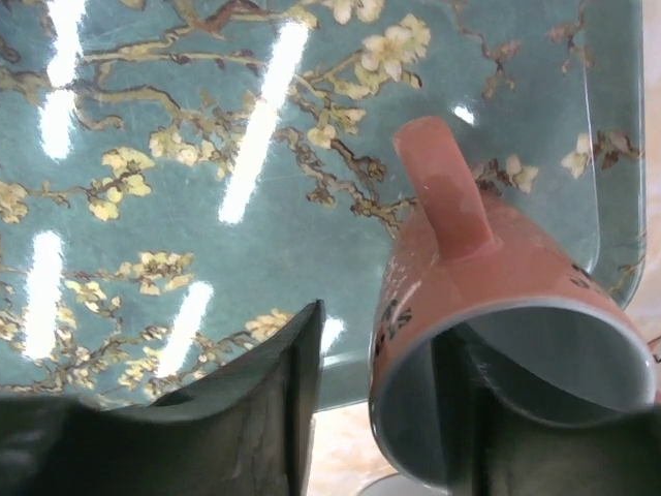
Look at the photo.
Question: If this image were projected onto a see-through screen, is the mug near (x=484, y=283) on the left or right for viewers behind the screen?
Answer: left

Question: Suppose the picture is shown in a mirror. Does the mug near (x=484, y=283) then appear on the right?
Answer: no

